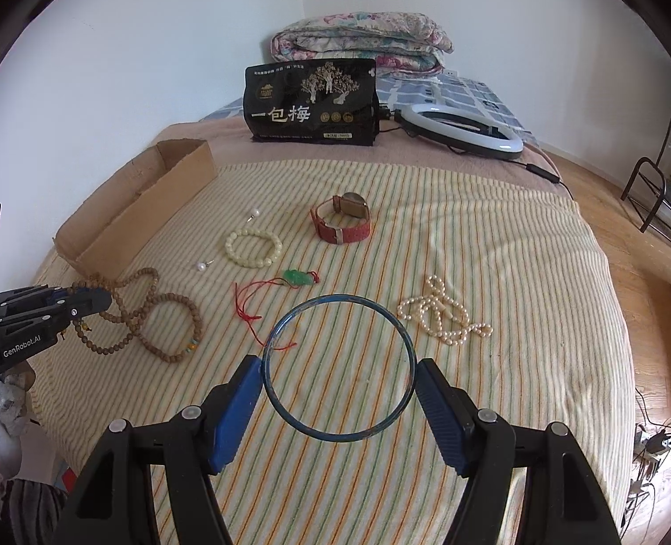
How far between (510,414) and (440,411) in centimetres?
12.9

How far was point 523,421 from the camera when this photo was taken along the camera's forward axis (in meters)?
0.140

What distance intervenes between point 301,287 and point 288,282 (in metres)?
0.012

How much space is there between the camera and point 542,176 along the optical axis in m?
0.351

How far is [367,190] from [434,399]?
0.889 ft

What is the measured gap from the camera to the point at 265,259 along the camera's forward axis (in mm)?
246

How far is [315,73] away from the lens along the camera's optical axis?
13.82 inches

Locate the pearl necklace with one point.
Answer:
(440, 316)

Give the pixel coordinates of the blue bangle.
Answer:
(338, 437)

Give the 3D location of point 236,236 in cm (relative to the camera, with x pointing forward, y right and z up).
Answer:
(28.0, -10.6, 4.0)

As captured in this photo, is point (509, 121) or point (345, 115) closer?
point (345, 115)

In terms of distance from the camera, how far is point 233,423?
0.068 metres

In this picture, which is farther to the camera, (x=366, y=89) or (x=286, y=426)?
(x=366, y=89)

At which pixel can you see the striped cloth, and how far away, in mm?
[488,255], 239 mm

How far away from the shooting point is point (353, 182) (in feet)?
1.071

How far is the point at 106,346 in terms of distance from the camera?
201mm

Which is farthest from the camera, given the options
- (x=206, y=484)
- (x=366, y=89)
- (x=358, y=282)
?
(x=366, y=89)

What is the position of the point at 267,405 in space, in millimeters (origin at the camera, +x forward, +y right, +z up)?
(169, -47, -92)

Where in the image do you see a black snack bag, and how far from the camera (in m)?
[311,106], 0.388 m

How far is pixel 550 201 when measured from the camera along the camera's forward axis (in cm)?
29.8

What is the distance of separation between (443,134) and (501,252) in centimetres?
24.4

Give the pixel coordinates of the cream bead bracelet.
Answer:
(253, 247)

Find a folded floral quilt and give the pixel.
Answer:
(360, 40)
